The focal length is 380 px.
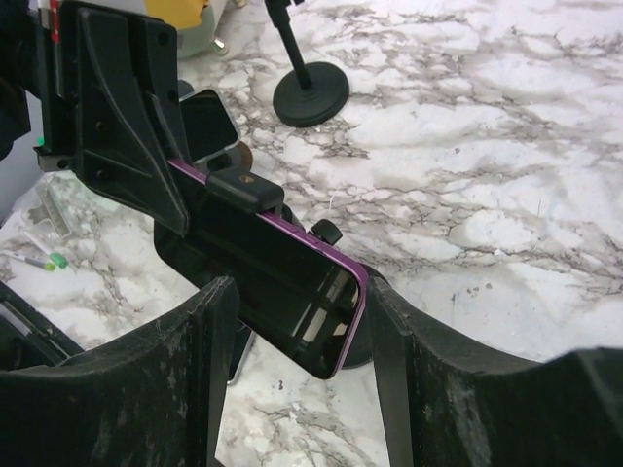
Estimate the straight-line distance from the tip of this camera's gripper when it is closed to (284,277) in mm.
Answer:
36

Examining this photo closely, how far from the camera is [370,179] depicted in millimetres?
464

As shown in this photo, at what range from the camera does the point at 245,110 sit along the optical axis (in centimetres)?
58.4

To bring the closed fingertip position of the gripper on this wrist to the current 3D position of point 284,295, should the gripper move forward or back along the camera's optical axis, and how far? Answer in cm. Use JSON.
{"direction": "forward", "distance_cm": 3.8}

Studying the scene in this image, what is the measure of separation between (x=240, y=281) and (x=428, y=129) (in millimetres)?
358

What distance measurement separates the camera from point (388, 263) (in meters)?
0.413

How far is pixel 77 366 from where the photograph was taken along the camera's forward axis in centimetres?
6.6

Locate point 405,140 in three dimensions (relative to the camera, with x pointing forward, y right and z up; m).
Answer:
(0.474, 0.113, 0.119)

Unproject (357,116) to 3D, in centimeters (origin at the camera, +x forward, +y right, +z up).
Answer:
(51.3, 5.8, 16.2)

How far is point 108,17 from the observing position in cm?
19.4

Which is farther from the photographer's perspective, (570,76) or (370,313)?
(570,76)

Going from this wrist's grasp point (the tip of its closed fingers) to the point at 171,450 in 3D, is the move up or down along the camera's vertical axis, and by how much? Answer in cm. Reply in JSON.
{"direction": "down", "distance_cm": 2.7}

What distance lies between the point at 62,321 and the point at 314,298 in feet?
1.616

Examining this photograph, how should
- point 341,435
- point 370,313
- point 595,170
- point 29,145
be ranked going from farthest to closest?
point 29,145 > point 595,170 > point 341,435 > point 370,313

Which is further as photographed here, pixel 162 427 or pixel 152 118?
pixel 152 118

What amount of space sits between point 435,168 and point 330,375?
330mm

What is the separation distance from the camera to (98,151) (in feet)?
0.737

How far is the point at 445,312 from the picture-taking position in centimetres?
37.4

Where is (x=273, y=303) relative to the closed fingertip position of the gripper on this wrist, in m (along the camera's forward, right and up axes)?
(0.044, -0.015, -0.014)

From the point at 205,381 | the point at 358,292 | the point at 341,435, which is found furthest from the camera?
the point at 341,435

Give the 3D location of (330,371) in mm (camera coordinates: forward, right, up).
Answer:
(179, 8, -63)

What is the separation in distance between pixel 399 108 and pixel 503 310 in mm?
283

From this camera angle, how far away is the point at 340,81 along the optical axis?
529 mm

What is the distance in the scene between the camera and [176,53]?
0.228 meters

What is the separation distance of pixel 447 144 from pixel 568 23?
228mm

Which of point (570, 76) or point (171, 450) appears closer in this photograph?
point (171, 450)

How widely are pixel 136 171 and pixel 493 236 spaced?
13.25 inches
